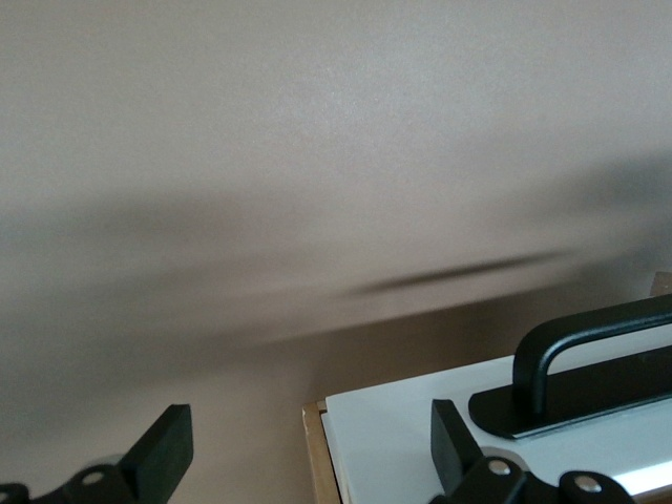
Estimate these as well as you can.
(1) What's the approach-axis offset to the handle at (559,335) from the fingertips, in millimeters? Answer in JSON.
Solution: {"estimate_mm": 48}
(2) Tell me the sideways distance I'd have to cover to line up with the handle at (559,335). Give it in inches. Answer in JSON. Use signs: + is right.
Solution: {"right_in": 4.9}
